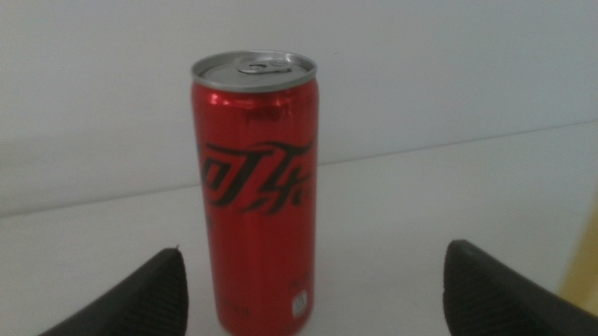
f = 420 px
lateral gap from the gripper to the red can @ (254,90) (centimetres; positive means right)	-2
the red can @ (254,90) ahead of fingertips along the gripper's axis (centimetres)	6
